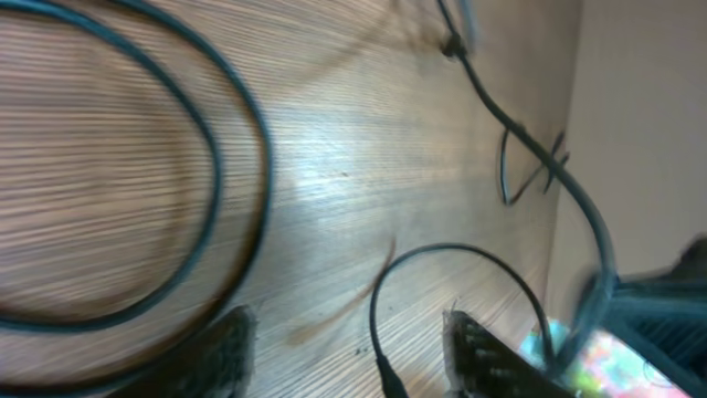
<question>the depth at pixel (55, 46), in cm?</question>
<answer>13.1 cm.</answer>
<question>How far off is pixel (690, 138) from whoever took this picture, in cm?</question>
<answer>73.4 cm.</answer>
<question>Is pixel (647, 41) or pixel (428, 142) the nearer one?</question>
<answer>Pixel (428, 142).</answer>
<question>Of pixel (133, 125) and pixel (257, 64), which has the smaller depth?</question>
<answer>Pixel (133, 125).</answer>
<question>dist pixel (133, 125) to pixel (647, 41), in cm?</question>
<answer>99.2 cm.</answer>
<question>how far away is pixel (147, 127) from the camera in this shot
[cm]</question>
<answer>15.9 cm.</answer>
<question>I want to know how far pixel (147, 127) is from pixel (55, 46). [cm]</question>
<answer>4.1 cm.</answer>
